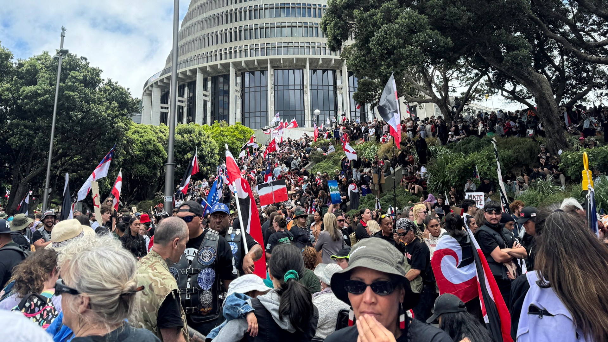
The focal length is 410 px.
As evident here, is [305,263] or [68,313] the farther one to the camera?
[305,263]

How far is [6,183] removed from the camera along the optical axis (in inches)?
1071

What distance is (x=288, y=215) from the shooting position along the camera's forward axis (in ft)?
41.2

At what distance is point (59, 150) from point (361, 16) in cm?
2009

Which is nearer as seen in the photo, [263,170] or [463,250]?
[463,250]

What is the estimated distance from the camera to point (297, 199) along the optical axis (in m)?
21.7

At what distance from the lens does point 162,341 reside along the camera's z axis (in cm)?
290

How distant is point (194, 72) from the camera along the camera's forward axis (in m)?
69.6

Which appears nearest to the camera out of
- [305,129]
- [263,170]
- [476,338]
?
[476,338]

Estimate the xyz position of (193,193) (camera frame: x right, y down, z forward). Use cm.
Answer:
(-881, 175, 3228)

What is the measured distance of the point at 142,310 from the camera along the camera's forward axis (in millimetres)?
2795

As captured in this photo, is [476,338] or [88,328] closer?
[88,328]

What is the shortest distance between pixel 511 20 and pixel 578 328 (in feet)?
53.1

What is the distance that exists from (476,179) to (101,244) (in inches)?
590

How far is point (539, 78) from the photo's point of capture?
15.7 metres

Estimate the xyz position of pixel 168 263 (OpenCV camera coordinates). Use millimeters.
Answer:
(-1206, 830, 3619)

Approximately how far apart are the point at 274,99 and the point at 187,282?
64.9 meters

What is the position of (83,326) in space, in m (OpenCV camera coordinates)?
(-1.11, 0.78, 2.04)

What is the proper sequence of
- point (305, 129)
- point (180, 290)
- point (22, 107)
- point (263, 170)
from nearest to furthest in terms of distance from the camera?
1. point (180, 290)
2. point (22, 107)
3. point (263, 170)
4. point (305, 129)

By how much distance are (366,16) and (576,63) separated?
34.6 feet

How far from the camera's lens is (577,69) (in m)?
19.4

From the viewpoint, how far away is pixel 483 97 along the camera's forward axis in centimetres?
2503

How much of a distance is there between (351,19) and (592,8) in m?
9.47
